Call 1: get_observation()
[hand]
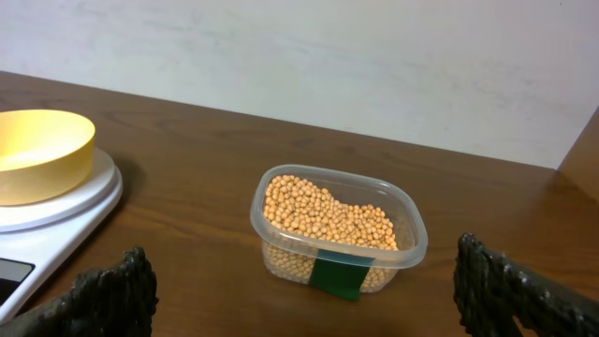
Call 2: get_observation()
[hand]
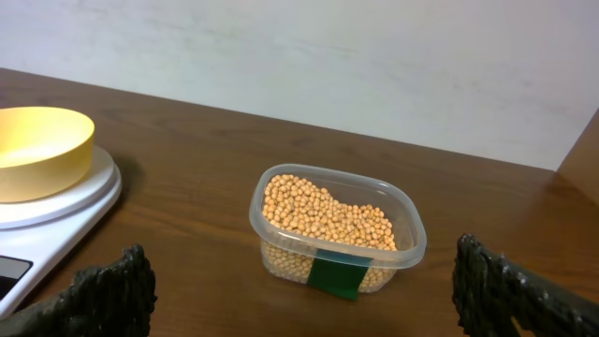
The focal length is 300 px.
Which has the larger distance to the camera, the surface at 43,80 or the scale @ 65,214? the surface at 43,80
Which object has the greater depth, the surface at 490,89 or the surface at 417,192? the surface at 490,89
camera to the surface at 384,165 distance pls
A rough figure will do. 0.52 meters
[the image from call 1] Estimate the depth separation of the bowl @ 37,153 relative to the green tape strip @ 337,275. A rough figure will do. 0.05 meters
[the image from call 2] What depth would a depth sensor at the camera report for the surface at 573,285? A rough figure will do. 0.35 meters
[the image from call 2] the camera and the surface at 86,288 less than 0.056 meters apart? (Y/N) N
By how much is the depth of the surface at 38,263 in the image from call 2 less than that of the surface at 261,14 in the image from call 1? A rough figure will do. 0.29 meters
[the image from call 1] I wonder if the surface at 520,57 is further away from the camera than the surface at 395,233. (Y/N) Y
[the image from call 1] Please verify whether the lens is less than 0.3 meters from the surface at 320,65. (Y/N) N
